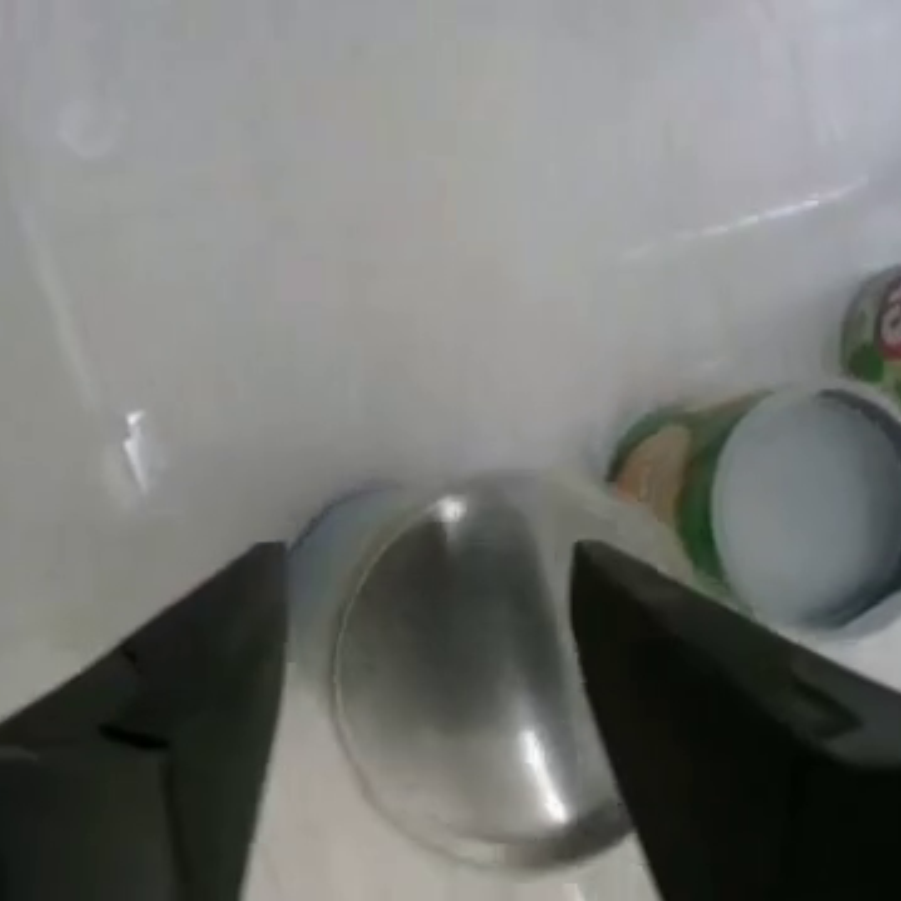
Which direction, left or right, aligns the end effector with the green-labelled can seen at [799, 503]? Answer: Right
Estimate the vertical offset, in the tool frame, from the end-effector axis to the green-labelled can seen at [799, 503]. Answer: 2.7 cm down
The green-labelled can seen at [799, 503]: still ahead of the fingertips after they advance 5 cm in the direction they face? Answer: Yes
